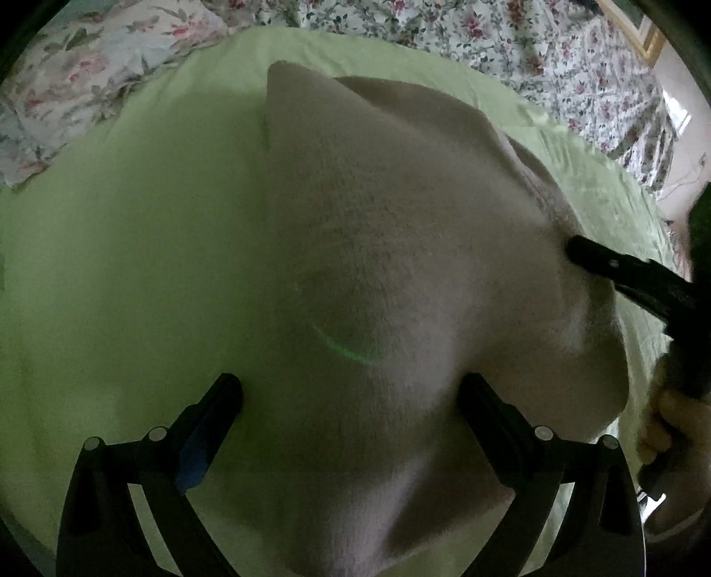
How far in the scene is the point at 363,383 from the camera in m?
0.09

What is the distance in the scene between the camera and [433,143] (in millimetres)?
144

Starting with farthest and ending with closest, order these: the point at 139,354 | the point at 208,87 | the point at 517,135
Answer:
1. the point at 517,135
2. the point at 208,87
3. the point at 139,354

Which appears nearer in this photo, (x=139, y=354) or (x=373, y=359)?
(x=373, y=359)

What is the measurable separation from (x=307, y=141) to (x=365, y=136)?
30 mm

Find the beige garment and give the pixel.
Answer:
(400, 249)

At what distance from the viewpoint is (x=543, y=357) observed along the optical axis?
11.2 cm

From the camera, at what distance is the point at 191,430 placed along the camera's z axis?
0.07 meters

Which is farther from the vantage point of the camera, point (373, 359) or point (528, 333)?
point (528, 333)

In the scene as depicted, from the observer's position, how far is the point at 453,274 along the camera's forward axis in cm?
10.6

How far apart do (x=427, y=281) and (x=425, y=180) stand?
0.06 m

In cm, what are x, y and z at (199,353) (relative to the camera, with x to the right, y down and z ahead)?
(-7.4, 2.7, 11.7)

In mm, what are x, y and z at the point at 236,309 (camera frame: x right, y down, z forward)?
(-58, 6, 130)

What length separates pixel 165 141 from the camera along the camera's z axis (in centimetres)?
17.5

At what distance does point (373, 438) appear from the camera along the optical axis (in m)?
0.08

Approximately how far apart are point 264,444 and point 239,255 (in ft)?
0.33

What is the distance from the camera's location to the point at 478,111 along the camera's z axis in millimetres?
165

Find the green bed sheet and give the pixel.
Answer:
(111, 266)

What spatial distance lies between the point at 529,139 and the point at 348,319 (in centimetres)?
43.1
